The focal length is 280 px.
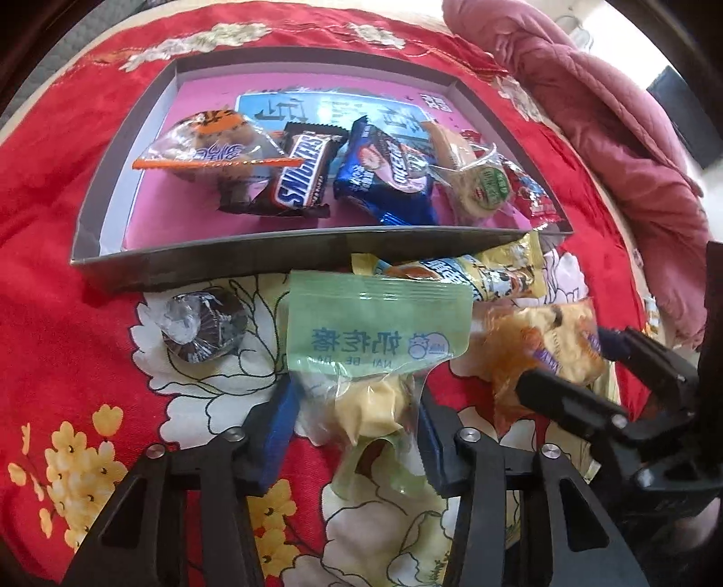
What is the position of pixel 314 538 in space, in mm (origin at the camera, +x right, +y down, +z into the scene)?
(-17, 92, 83)

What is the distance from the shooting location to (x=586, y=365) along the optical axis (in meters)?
0.11

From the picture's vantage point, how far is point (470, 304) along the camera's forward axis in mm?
112

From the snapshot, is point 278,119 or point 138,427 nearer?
point 138,427

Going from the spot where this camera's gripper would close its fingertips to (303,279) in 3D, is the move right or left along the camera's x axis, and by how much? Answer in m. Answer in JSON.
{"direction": "left", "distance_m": 0.020}

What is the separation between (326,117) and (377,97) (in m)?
0.07

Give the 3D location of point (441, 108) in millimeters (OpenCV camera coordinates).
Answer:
(88, -208, 224)

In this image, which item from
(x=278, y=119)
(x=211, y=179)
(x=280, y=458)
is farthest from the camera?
(x=278, y=119)

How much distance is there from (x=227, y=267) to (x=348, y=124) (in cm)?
14.3

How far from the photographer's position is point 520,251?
131 mm

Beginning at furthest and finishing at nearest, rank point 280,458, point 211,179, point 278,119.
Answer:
point 278,119, point 211,179, point 280,458

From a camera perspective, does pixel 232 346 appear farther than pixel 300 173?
No

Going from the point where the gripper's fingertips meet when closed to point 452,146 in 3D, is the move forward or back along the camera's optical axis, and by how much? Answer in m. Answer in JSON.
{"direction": "forward", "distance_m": 0.028}

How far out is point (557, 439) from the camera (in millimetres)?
125

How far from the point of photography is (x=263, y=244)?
0.317 feet

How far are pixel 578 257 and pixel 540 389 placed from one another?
177mm

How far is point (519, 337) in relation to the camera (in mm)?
107

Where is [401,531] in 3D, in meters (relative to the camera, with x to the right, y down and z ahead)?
(0.019, 0.095, 0.091)

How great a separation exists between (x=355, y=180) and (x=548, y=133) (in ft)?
1.56

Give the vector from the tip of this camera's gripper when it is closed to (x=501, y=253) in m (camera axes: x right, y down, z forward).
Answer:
(0.077, -0.065, 0.001)

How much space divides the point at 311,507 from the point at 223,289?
98 mm

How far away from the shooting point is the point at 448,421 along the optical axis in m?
0.08

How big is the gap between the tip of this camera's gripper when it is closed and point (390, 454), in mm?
40

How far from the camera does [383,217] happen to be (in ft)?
0.42

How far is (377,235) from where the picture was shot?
4.28 inches

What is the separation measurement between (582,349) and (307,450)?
0.474 ft

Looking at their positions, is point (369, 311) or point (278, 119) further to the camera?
point (278, 119)
